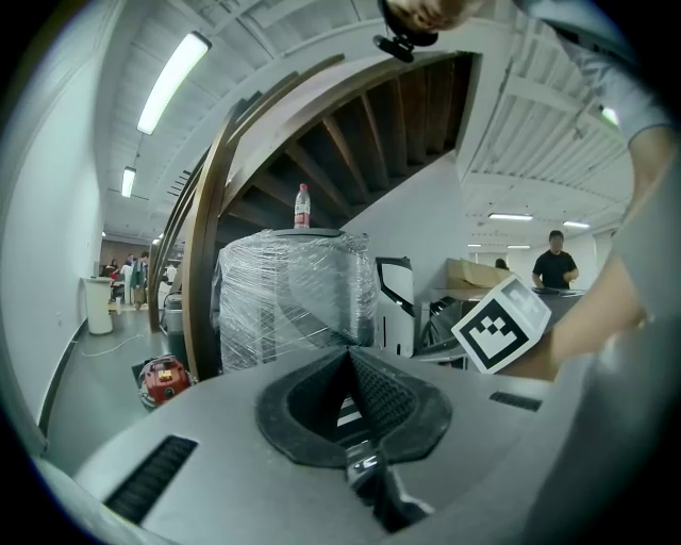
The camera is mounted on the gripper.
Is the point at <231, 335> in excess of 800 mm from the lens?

no

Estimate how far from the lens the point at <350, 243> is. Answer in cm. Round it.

around 51 cm

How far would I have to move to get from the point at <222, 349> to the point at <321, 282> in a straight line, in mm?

around 537 mm

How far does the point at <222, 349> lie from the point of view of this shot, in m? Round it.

around 0.54 m

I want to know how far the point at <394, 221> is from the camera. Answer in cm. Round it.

around 172 cm

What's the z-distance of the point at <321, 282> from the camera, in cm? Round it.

around 48 cm

